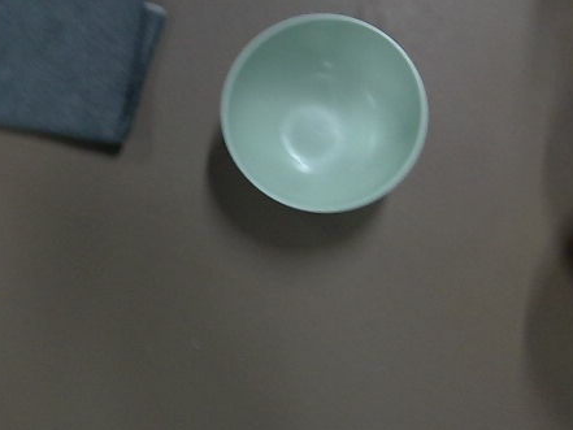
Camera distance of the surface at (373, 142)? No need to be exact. 39 cm
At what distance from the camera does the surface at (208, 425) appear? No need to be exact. 40 cm
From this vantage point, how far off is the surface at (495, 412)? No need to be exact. 41 cm
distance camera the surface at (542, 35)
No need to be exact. 44 cm
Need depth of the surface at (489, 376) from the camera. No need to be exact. 42 cm
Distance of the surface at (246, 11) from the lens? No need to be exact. 42 cm
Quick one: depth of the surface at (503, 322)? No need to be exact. 42 cm
